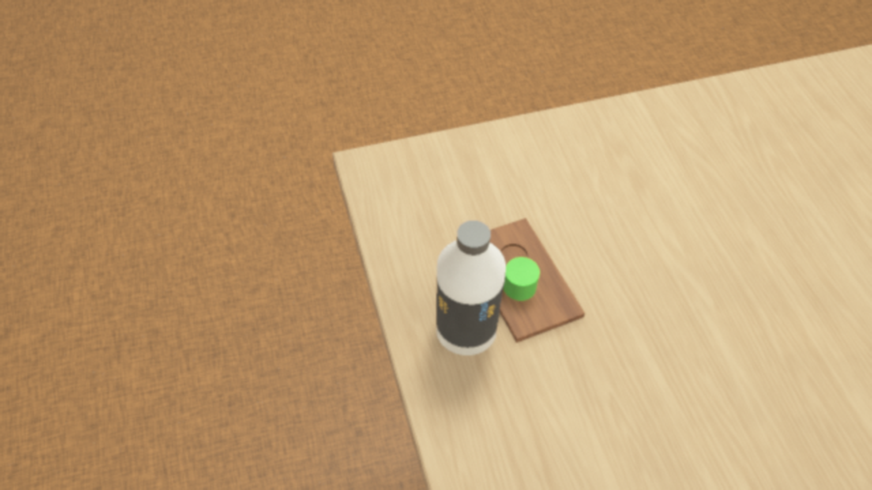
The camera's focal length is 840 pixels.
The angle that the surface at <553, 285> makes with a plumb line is 90°.
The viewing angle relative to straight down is 36°.
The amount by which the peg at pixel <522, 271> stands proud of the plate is 29 mm.
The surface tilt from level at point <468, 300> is 89°.
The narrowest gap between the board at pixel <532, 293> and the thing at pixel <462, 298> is 8 mm.
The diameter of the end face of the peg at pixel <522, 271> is 36 mm.
